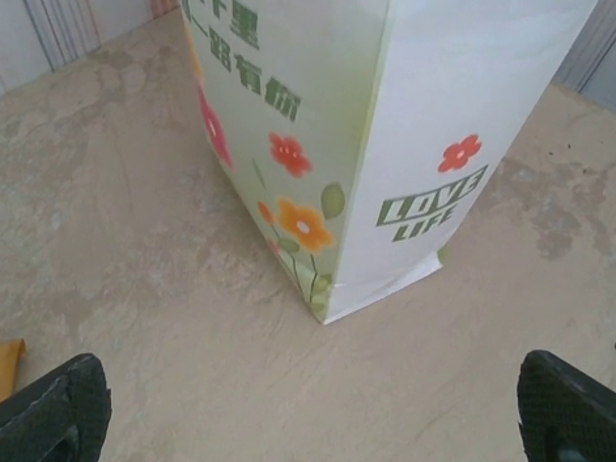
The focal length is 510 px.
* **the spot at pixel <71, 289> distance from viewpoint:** 37 centimetres
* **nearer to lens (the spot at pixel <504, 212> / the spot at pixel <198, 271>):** the spot at pixel <198, 271>
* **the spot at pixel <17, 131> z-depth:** 45 centimetres
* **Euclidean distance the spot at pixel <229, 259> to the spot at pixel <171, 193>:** 8 centimetres
